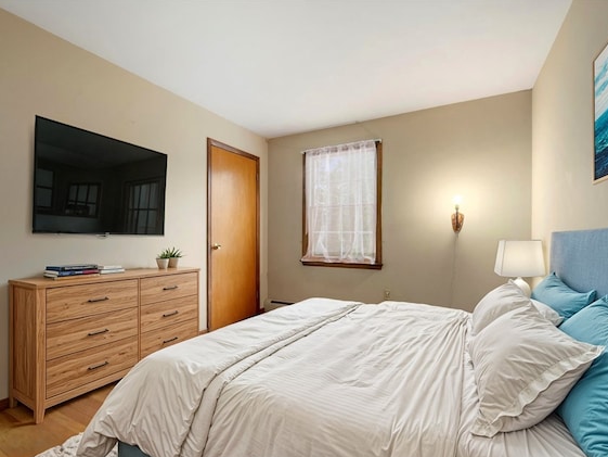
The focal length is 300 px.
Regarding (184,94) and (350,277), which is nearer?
(184,94)

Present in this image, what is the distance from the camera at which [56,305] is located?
79.5 inches

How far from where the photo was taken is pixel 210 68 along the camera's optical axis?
283cm

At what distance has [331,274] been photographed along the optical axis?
414cm

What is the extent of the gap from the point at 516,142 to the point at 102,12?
3.82m

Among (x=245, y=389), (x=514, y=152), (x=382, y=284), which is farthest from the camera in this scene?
(x=382, y=284)

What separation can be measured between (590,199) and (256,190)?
369 cm

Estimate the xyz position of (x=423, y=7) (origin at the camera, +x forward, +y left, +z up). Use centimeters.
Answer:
(202, -81, 149)

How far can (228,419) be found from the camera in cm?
110

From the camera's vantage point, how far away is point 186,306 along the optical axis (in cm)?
295

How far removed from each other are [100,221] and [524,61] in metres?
3.92

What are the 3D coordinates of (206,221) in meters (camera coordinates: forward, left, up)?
(3.70, 1.17, 0.08)

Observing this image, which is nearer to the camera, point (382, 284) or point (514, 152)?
point (514, 152)

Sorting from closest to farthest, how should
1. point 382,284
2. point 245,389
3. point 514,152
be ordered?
point 245,389, point 514,152, point 382,284

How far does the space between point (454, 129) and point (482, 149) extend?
0.38 meters

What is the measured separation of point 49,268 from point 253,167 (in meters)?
2.75

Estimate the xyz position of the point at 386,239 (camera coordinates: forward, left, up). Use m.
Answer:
(3.76, -1.04, -0.14)

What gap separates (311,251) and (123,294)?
2410 mm

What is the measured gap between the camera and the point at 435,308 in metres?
2.30

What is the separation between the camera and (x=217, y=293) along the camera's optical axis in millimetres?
3799

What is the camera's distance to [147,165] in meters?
3.01

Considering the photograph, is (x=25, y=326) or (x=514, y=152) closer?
(x=25, y=326)

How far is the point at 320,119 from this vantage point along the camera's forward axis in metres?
3.95
